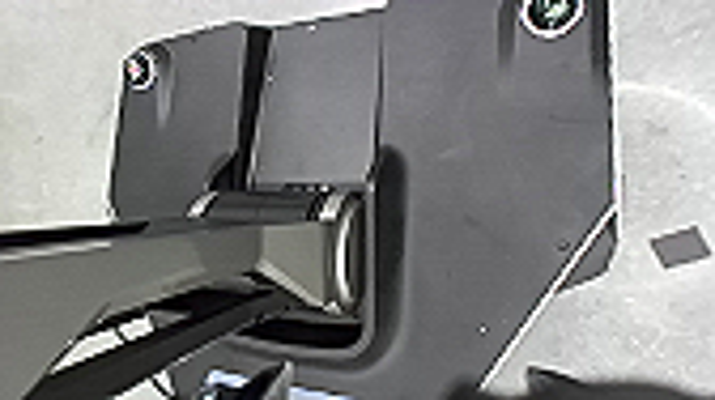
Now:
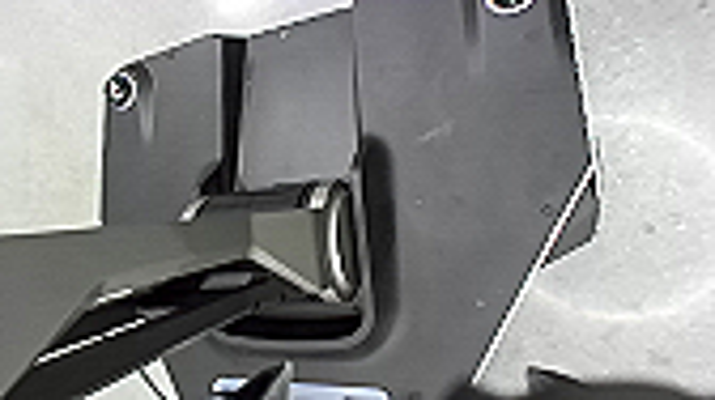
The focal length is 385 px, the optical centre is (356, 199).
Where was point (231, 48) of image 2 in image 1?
[256, 38]
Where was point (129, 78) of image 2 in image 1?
[149, 59]
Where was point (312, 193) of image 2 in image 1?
[325, 202]
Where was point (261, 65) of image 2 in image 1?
[285, 58]
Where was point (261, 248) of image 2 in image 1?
[269, 261]
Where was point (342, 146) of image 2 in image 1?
[359, 151]
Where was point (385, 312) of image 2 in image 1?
[385, 325]
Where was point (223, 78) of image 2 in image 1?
[244, 69]
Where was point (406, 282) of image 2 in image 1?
[411, 300]
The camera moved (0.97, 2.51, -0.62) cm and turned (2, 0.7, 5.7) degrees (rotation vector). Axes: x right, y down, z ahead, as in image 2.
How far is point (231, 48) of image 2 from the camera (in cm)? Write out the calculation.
In image 1: (256, 38)
Lens distortion: small
Corrected for the turn = (256, 38) rotated by (-2, -0.7, -5.7) degrees = (238, 64)
Disparity in y = 64 − 48 = 16 px
Pixels from centre = 64 − 199 = -135 px
Depth = (focal length × move down − pixels from centre × move ahead) ÷ disparity = (385 × 2.51 − (-135) × (-0.62)) ÷ 16 = (966.35 − 83.7) ÷ 16 = 882.65 ÷ 16 = 55.2 cm
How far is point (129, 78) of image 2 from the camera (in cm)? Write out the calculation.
In image 1: (149, 59)
Lens distortion: small
Corrected for the turn = (149, 59) rotated by (-2, -0.7, -5.7) degrees = (133, 94)
Disparity in y = 94 − 78 = 16 px
Pixels from centre = 94 − 199 = -105 px
Depth = (focal length × move down − pixels from centre × move ahead) ÷ disparity = (385 × 2.51 − (-105) × (-0.62)) ÷ 16 = (966.35 − 65.1) ÷ 16 = 901.25 ÷ 16 = 56.3 cm
